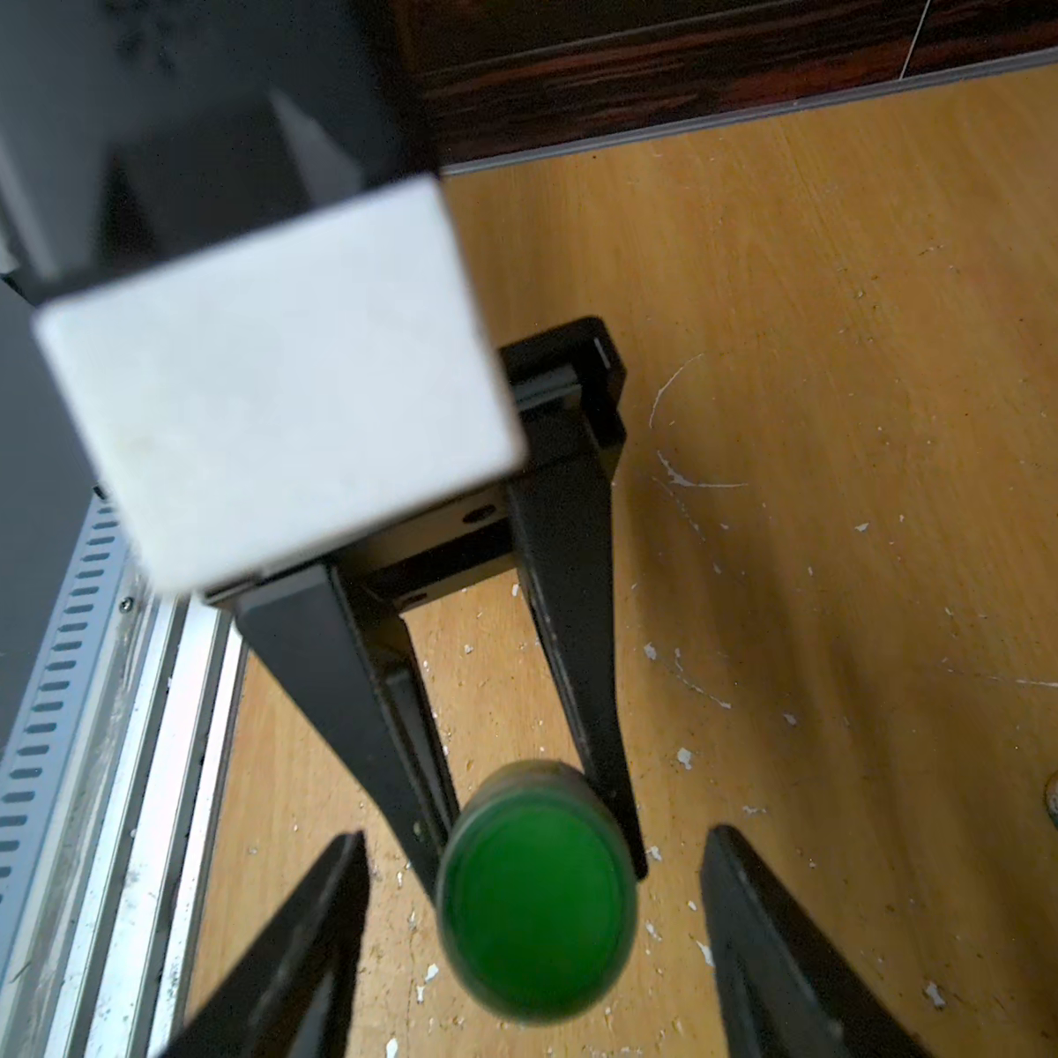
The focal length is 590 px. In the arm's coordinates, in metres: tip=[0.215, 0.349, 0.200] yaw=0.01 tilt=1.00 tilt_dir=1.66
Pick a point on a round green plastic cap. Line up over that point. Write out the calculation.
Round green plastic cap: at (535, 901)
Where the gripper would land: (522, 862)
Error right in the picture ≈ 0.003 m
Error up in the picture ≈ -0.005 m
Picture right, in the arm's axes = (cos(yaw), sin(yaw)) = (cos(0.01), sin(0.01)) = (1.000, 0.010)
Picture up, in the arm's axes = (-sin(yaw), cos(yaw)) = (-0.010, 1.000)
Move = error right × picture right + error up × picture up = 0.003 × (1.000, 0.010) + (-0.005) × (-0.010, 1.000) = (0.003, -0.005) m
New position = tip + move = (0.215, 0.349) + (0.003, -0.005) = (0.218, 0.344) m
Length of the move = √(0.003² + (-0.005)²) = 0.006 m
Lined up already (within 0.02 m)? 0.006 < 0.02, so yes
